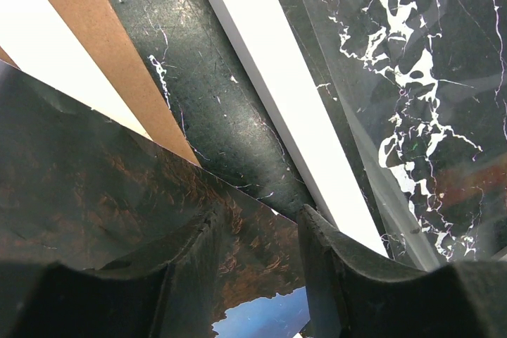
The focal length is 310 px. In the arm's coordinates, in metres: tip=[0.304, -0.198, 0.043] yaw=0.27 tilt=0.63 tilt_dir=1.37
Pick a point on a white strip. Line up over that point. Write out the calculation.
White strip: at (26, 26)
Spot straight below the gripper: (250, 196)
Gap right in the image ≈ -0.088 m
Gap up in the image ≈ 0.082 m
Image right, in the arm's axes = (cos(yaw), sin(yaw)) = (cos(0.27), sin(0.27)) = (0.964, 0.267)
Image up, in the arm's axes = (-sin(yaw), cos(yaw)) = (-0.267, 0.964)
Move = gap right × image right + gap up × image up = -0.088 × (0.964, 0.267) + 0.082 × (-0.267, 0.964) = (-0.107, 0.056) m
New position = tip + move = (0.304, -0.198) + (-0.107, 0.056) = (0.197, -0.142) m
Distance to move = √((-0.107)² + 0.056²) = 0.121 m
Lined up before the move (within 0.02 m)? 0.121 ≥ 0.02, so no
